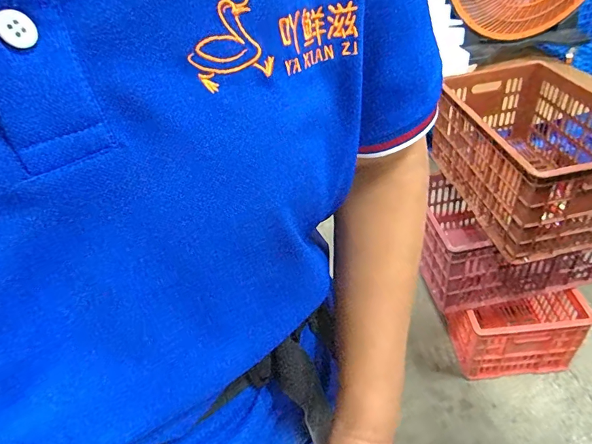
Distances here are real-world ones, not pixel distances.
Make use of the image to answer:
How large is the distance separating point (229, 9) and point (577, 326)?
114.0 centimetres

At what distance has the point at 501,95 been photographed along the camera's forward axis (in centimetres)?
102.9

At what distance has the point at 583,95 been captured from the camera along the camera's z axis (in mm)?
849

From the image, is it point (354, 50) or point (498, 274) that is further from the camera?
point (498, 274)

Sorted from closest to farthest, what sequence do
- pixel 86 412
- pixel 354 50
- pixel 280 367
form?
pixel 354 50 → pixel 86 412 → pixel 280 367

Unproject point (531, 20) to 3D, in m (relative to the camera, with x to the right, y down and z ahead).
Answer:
(1.059, -0.904, 1.645)

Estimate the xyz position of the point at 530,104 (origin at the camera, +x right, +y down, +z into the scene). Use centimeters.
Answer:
(65.0, -32.6, 102.8)

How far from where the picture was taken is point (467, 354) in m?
1.067

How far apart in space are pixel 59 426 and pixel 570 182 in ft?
2.617

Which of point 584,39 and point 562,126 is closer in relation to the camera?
point 562,126

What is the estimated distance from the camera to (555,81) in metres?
0.910

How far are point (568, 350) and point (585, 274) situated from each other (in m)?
0.206

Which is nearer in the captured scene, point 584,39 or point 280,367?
point 280,367

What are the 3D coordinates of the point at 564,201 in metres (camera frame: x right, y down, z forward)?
(0.513, -0.041, 0.720)

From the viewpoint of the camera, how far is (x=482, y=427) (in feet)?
3.339

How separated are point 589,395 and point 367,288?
1120 mm

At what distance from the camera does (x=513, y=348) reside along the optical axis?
101.7 cm

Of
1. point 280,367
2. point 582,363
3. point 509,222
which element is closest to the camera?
point 280,367

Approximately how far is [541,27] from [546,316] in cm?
129.5

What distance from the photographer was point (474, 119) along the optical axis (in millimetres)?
817

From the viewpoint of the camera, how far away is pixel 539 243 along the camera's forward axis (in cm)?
78.3

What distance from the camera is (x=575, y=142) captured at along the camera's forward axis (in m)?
0.893

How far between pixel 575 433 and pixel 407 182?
1.077 metres
